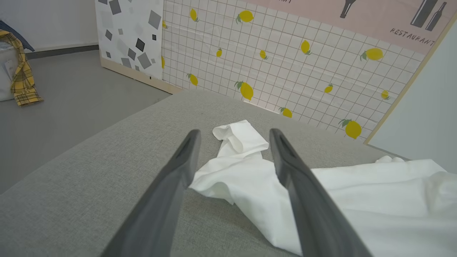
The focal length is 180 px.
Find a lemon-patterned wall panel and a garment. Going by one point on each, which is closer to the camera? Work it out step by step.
Lemon-patterned wall panel: at (285, 53), depth ≈ 84.5 cm
Garment: at (357, 200), depth ≈ 24.7 cm
Comparison: 24.7 < 84.5
Closer: garment
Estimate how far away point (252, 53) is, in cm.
89.5
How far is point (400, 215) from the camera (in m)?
0.233
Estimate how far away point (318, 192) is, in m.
0.067
